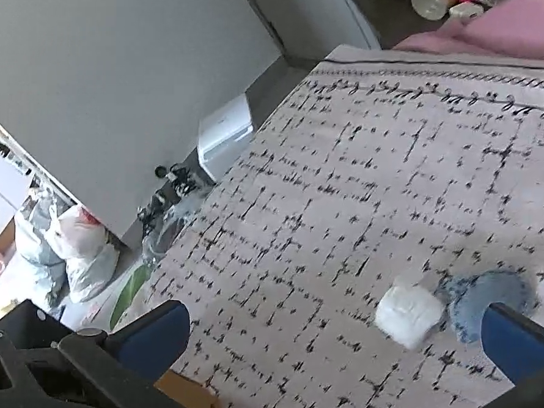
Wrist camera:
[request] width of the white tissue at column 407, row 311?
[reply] Just about 4.2 cm.
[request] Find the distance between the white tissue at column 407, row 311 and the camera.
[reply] 32.1 cm, roughly.
